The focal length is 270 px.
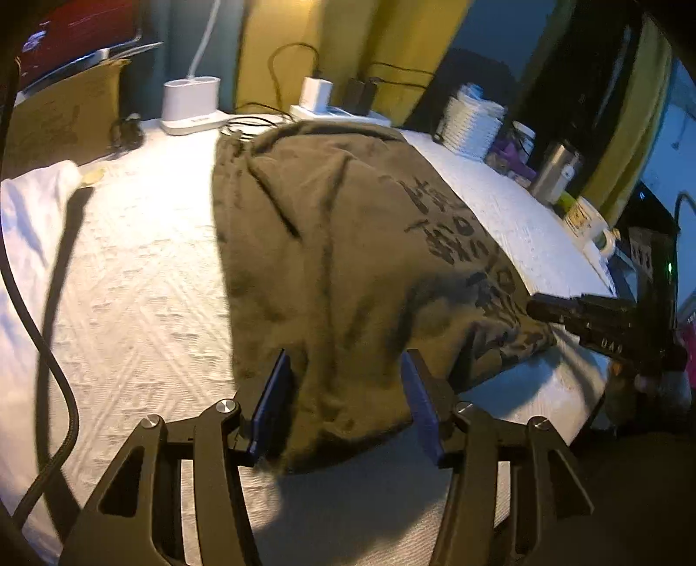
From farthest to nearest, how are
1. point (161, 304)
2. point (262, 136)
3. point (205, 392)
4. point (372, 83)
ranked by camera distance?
point (372, 83) → point (262, 136) → point (161, 304) → point (205, 392)

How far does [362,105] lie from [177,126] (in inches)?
12.40

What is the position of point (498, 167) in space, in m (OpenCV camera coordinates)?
(0.350, -0.271, 0.495)

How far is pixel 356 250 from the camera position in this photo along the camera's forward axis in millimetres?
162

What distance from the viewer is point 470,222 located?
0.239 meters

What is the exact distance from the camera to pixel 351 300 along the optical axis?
0.139m

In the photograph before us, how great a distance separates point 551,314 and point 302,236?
21.4 cm

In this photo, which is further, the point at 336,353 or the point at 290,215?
the point at 290,215

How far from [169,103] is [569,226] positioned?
2.565 ft

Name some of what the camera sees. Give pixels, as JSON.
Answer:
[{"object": "black cable", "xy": [39, 340]}]

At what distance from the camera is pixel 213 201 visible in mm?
196

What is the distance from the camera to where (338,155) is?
23.6cm

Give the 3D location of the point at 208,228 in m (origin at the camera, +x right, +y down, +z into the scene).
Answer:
(-0.107, -0.043, 0.180)

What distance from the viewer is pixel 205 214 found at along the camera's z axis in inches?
7.43

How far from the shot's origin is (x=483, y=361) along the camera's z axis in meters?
0.128

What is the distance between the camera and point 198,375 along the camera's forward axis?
0.115 metres

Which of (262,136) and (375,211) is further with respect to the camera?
(262,136)

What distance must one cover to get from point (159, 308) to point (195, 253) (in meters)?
0.050
